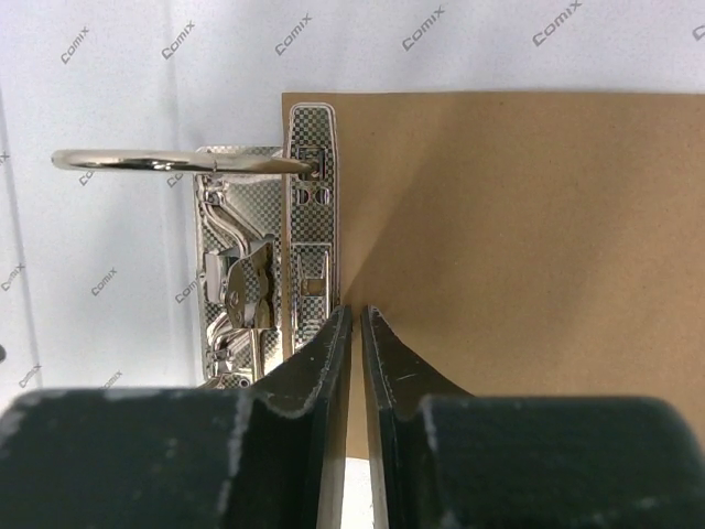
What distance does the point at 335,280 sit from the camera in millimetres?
146

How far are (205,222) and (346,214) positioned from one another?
0.156 ft

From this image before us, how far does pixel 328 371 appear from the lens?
91mm

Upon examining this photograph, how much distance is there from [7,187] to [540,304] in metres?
0.183

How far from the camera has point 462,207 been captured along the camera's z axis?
137 millimetres

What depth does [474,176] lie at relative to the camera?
13.4 centimetres

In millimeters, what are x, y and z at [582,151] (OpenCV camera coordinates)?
(67, -34, 127)

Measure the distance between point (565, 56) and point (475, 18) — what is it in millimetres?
26

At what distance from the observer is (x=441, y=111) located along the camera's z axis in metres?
0.130

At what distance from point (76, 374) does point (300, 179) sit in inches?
4.52

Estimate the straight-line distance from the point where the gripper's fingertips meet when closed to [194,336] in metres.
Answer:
0.057

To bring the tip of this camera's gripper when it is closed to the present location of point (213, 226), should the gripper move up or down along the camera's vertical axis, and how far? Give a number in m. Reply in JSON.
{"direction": "up", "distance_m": 0.031}

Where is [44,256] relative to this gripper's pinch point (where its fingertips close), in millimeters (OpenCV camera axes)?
(-109, -21, 1)

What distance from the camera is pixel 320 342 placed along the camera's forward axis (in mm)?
109

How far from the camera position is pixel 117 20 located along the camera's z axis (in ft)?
0.423

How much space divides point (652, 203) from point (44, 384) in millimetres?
223

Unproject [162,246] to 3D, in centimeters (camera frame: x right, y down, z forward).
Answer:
(-6.6, -0.7, 14.5)

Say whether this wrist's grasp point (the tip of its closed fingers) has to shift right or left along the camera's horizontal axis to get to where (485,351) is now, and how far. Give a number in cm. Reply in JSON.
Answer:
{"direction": "right", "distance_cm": 4.4}

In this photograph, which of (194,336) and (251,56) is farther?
(194,336)

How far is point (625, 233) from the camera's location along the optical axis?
13.0 centimetres

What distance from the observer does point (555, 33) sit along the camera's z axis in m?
0.113

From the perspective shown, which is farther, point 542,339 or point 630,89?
point 542,339

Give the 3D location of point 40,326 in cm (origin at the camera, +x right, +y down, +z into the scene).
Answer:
(-11.8, 2.2, 15.8)

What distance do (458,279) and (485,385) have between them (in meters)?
0.038
